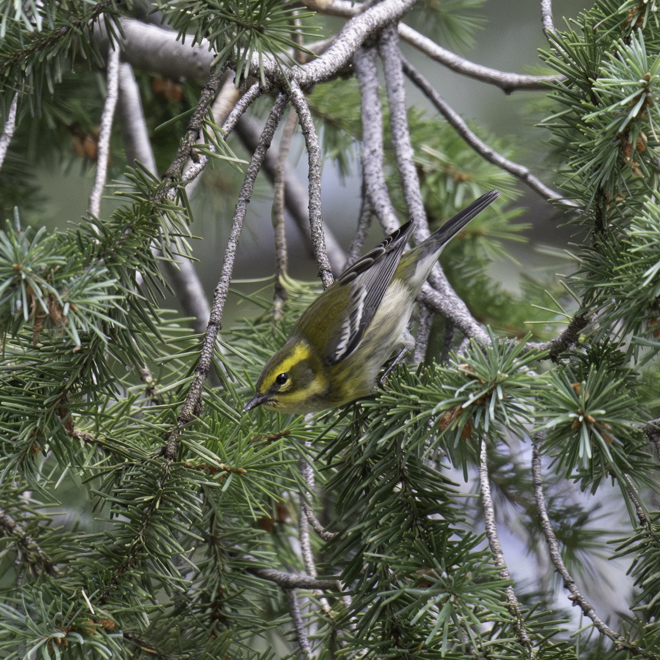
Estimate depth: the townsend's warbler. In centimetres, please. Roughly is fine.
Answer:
40
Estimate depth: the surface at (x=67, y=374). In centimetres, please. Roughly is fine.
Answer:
29
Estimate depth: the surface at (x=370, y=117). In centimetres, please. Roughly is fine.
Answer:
40
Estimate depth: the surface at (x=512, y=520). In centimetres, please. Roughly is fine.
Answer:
43
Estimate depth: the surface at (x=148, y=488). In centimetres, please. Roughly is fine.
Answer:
28
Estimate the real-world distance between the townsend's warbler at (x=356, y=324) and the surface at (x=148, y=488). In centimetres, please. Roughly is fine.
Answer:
14
